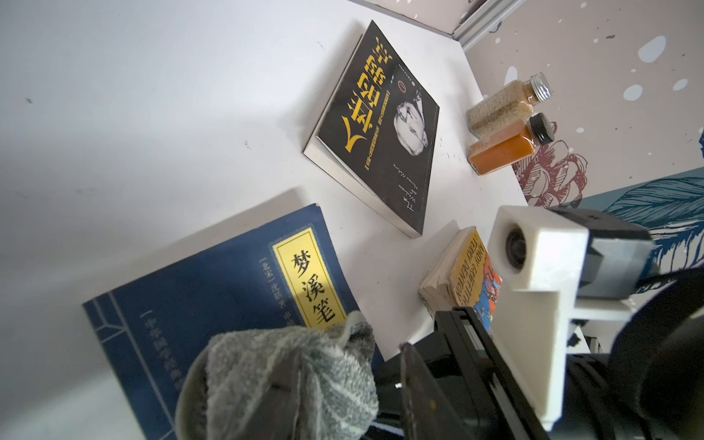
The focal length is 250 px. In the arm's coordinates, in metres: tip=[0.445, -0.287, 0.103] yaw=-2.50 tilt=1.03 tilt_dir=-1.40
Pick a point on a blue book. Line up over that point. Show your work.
Blue book: pixel (267, 280)
Where the gripper would land: (334, 353)
Error right in the picture ≈ -0.013 m
Error up in the picture ≈ 0.035 m
Picture right, in the arm's axes = (cos(yaw), sin(yaw)) = (cos(-2.50), sin(-2.50)) = (-0.801, -0.598)
Picture up, in the arm's axes = (-sin(yaw), cos(yaw)) = (0.598, -0.801)
Move = error right × picture right + error up × picture up = -0.013 × (-0.801, -0.598) + 0.035 × (0.598, -0.801) = (0.031, -0.020) m
Target = tip + move = (0.445, -0.287) + (0.031, -0.020) = (0.476, -0.307) m
Length of the move = √(0.031² + (-0.020)²) = 0.037 m
Lined up already (within 0.02 m)? 0.037 ≥ 0.02, so no
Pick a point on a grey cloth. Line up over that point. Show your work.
Grey cloth: pixel (328, 376)
Where the gripper would land: (334, 353)
Error right in the picture ≈ -0.002 m
Error up in the picture ≈ -0.008 m
Picture right, in the arm's axes = (cos(yaw), sin(yaw)) = (cos(-2.50), sin(-2.50)) = (-0.801, -0.598)
Picture up, in the arm's axes = (-sin(yaw), cos(yaw)) = (0.598, -0.801)
Move = error right × picture right + error up × picture up = -0.002 × (-0.801, -0.598) + (-0.008) × (0.598, -0.801) = (-0.003, 0.008) m
Target = tip + move = (0.445, -0.287) + (-0.003, 0.008) = (0.442, -0.279) m
Length of the move = √((-0.003)² + 0.008²) = 0.009 m
Lined up already (within 0.02 m)? 0.009 < 0.02, so yes
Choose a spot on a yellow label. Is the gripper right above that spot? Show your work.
Yellow label: pixel (304, 269)
Where the gripper would land: (334, 353)
Error right in the picture ≈ 0.012 m (measured in the arm's xy plane; from this camera angle, the point appears left of the landing spot)
Error up in the picture ≈ 0.044 m
Picture right, in the arm's axes = (cos(yaw), sin(yaw)) = (cos(-2.50), sin(-2.50)) = (-0.801, -0.598)
Picture up, in the arm's axes = (-sin(yaw), cos(yaw)) = (0.598, -0.801)
Move = error right × picture right + error up × picture up = 0.012 × (-0.801, -0.598) + 0.044 × (0.598, -0.801) = (0.017, -0.042) m
Target = tip + move = (0.445, -0.287) + (0.017, -0.042) = (0.462, -0.329) m
Length of the move = √(0.017² + (-0.042)²) = 0.045 m
Lined up (within 0.02 m)? 0.045 ≥ 0.02, so no
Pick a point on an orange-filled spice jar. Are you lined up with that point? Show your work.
Orange-filled spice jar: pixel (512, 144)
Where the gripper would land: (334, 353)
Error right in the picture ≈ 0.302 m
Error up in the picture ≈ 0.240 m
Picture right, in the arm's axes = (cos(yaw), sin(yaw)) = (cos(-2.50), sin(-2.50)) = (-0.801, -0.598)
Picture up, in the arm's axes = (-sin(yaw), cos(yaw)) = (0.598, -0.801)
Move = error right × picture right + error up × picture up = 0.302 × (-0.801, -0.598) + 0.240 × (0.598, -0.801) = (-0.098, -0.373) m
Target = tip + move = (0.445, -0.287) + (-0.098, -0.373) = (0.347, -0.660) m
Length of the move = √((-0.098)² + (-0.373)²) = 0.386 m
Lined up (within 0.02 m)? 0.386 ≥ 0.02, so no
